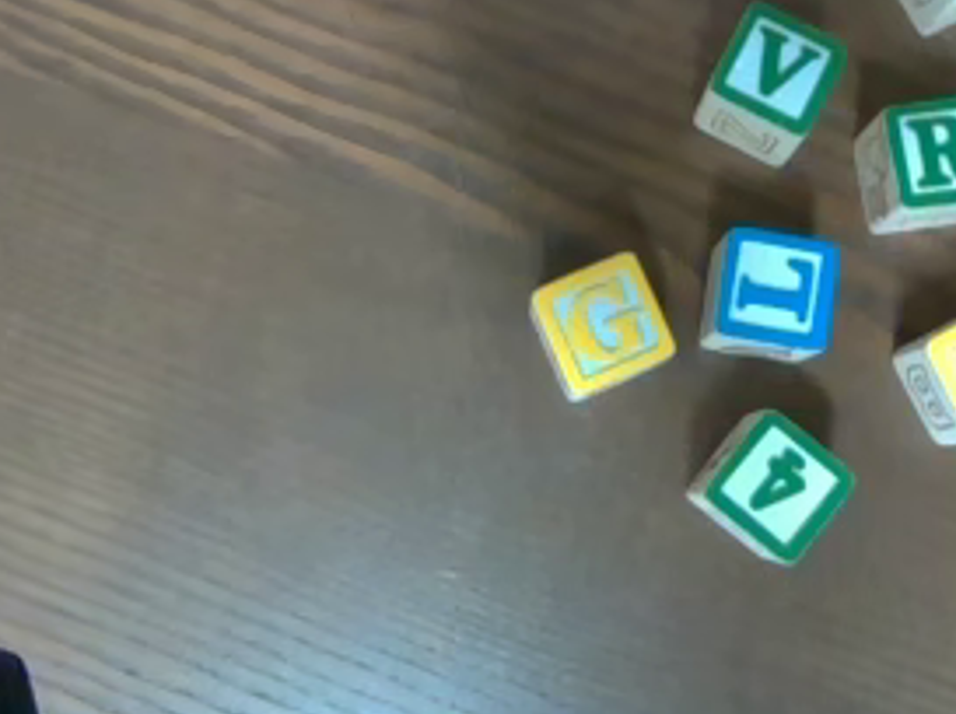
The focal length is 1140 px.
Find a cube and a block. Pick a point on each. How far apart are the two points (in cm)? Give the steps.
Cube: pixel (772, 488), depth ~ 29.5 cm
Block: pixel (593, 313), depth ~ 29.9 cm
Gap in the image plane ~ 6.5 cm
Depth gap = 29.9 - 29.5 = 0.4 cm
Straight-line distance = sqrt(gap in the image plane**2 + depth gap**2) = sqrt(6.5**2 + 0.4**2) = 6.5 cm
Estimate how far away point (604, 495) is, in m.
0.323
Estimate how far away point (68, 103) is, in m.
0.331
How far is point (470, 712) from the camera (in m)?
0.312
